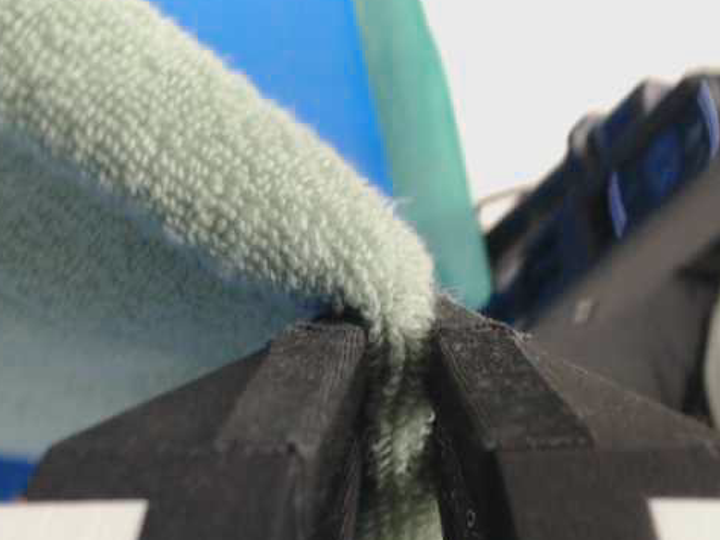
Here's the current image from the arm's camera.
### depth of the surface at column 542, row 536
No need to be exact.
0.08 m from the camera.

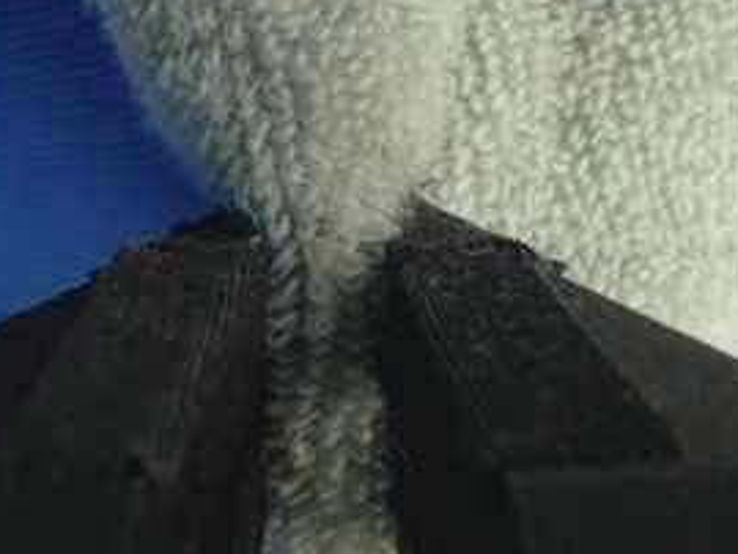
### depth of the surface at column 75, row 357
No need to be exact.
0.11 m from the camera.

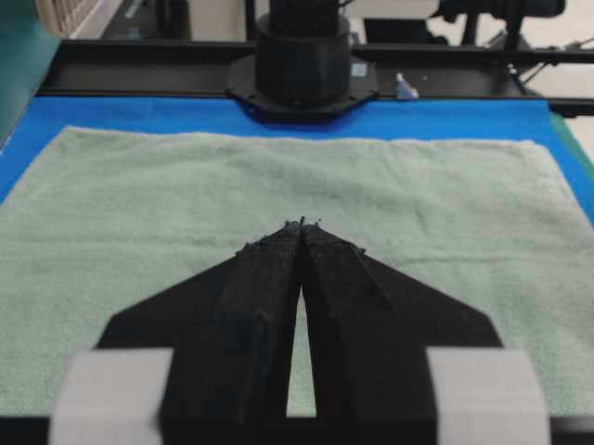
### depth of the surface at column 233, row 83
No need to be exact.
0.75 m from the camera.

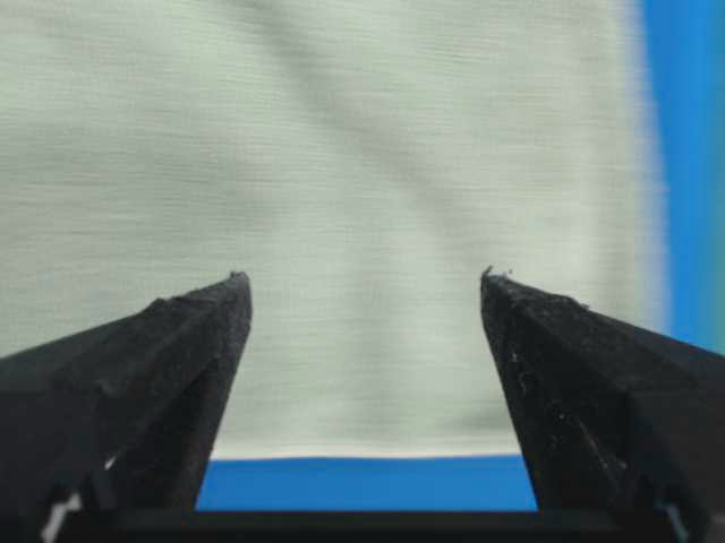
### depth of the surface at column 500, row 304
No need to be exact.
0.15 m from the camera.

